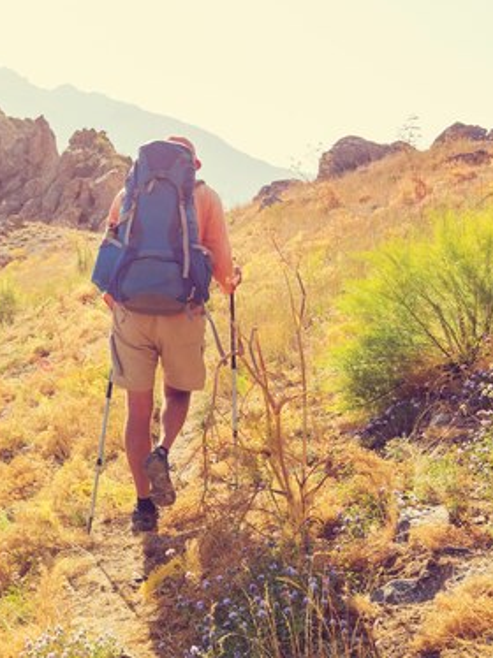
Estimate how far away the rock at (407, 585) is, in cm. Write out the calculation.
Opposite edges: (372, 599), (452, 569)
Physical span ~ 34.9 cm
Span in pixels = sqrt((452 - 372)**2 + (599 - 569)**2) = 85 px
Focal length ~ 670 px
Depth = focal length * physical span / span in pixels = 670 * 34.9 / 85 = 275.1 cm
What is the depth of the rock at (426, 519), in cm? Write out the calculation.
Opposite edges: (395, 532), (449, 513)
Physical span ~ 26.1 cm
Span in pixels = sqrt((449 - 395)**2 + (532 - 513)**2) = 57 px
Depth = focal length * physical span / span in pixels = 670 * 26.1 / 57 = 306.8 cm
